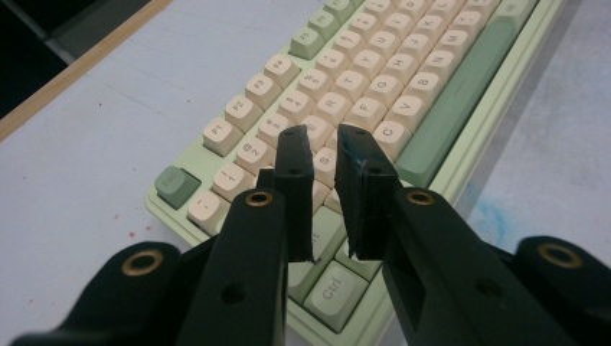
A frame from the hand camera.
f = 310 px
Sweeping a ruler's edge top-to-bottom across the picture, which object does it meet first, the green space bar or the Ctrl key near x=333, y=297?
the green space bar
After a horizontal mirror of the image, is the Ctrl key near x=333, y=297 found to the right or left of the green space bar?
right
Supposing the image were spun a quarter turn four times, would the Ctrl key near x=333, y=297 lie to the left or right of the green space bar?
left
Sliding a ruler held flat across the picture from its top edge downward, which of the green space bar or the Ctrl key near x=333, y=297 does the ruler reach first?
the green space bar
